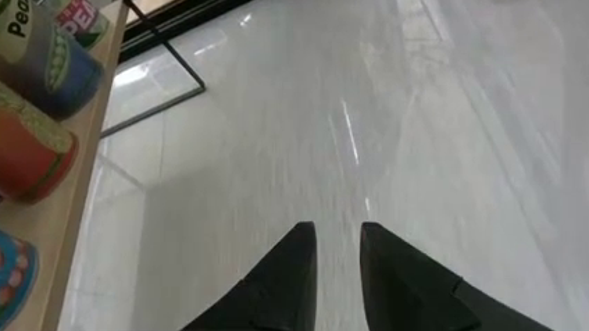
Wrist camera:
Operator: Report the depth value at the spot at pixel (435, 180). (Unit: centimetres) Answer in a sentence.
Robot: The camera sees the spot at pixel (435, 180) at a depth of 36.1 centimetres.
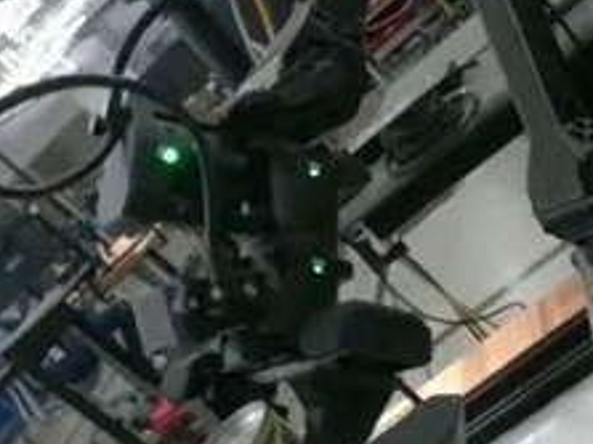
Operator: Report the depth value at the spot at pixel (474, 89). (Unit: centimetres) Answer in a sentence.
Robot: The camera sees the spot at pixel (474, 89) at a depth of 108.0 centimetres.
